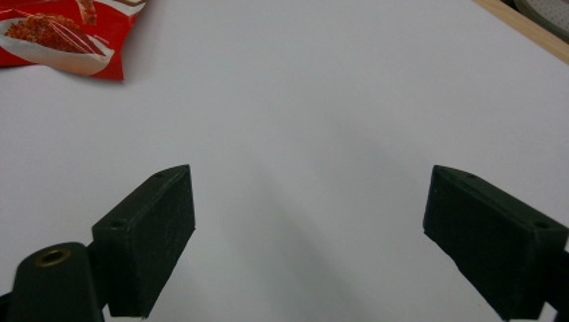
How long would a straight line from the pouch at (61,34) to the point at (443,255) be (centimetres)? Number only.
27.8
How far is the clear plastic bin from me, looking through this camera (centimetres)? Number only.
not found
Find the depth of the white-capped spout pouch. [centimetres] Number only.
can't see any white-capped spout pouch
